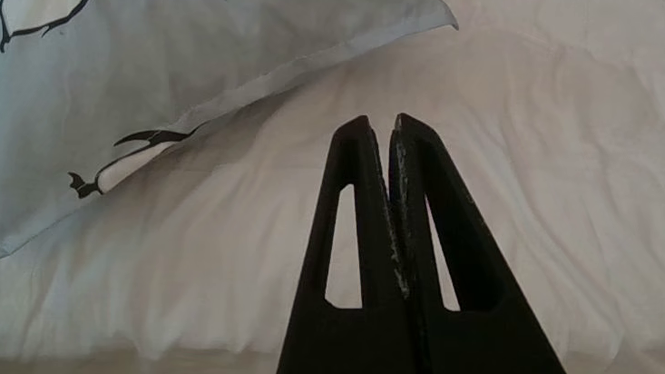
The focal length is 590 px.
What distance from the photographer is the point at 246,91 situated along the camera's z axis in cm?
43.3

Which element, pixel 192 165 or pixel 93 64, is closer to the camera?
pixel 93 64

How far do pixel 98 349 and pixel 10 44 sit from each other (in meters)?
0.23

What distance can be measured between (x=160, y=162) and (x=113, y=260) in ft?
0.29

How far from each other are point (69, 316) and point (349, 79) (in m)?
0.31

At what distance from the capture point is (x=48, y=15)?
39.9cm

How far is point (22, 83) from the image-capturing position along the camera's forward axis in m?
0.39

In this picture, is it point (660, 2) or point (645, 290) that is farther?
point (660, 2)

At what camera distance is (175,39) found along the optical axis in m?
0.41

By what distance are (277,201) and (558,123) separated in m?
0.26

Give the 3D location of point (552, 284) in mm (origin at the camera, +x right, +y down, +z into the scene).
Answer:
(163, 72, 431)

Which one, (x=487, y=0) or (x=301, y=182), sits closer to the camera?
(x=301, y=182)

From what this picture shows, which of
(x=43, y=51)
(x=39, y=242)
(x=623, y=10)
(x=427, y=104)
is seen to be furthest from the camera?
(x=623, y=10)

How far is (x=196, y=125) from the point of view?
16.82 inches

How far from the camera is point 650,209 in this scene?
0.46 metres

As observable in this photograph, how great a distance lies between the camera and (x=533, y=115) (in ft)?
1.68

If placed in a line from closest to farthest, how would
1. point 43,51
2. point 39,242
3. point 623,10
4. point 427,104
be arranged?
point 43,51, point 39,242, point 427,104, point 623,10

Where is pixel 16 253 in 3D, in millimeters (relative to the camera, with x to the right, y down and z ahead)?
(-240, 50, 448)

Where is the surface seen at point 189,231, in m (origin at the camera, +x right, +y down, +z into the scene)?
(-0.110, 0.034, 0.451)

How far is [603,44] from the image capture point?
1.868 feet

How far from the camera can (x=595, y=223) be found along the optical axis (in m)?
0.45

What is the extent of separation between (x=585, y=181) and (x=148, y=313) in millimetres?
356

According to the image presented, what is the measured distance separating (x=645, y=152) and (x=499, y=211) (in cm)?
14.7
